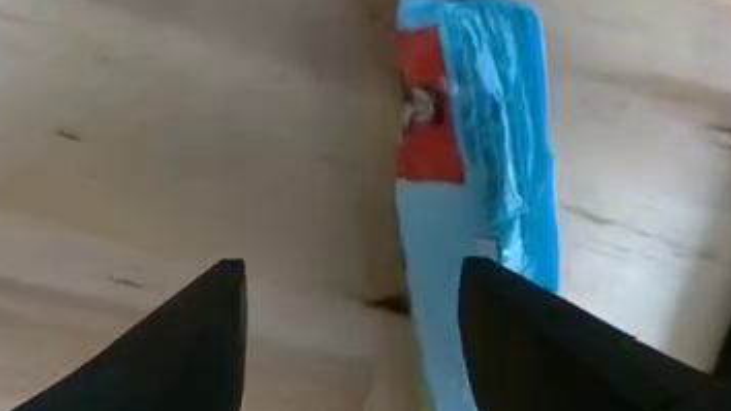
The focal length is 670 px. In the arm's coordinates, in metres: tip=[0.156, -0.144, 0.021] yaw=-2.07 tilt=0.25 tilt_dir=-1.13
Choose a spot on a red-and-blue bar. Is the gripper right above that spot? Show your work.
Red-and-blue bar: pixel (465, 168)
Where the gripper would land: (312, 228)
Error right in the picture ≈ 0.024 m
Error up in the picture ≈ 0.017 m
Picture right, in the arm's axes = (cos(yaw), sin(yaw)) = (cos(-2.07), sin(-2.07)) = (-0.479, -0.878)
Picture up, in the arm's axes = (-sin(yaw), cos(yaw)) = (0.878, -0.479)
Move = error right × picture right + error up × picture up = 0.024 × (-0.479, -0.878) + 0.017 × (0.878, -0.479) = (0.003, -0.029) m
Target = tip + move = (0.156, -0.144) + (0.003, -0.029) = (0.159, -0.173) m
Distance to move = √(0.003² + (-0.029)²) = 0.029 m
Lined up (within 0.02 m)? 0.029 ≥ 0.02, so no
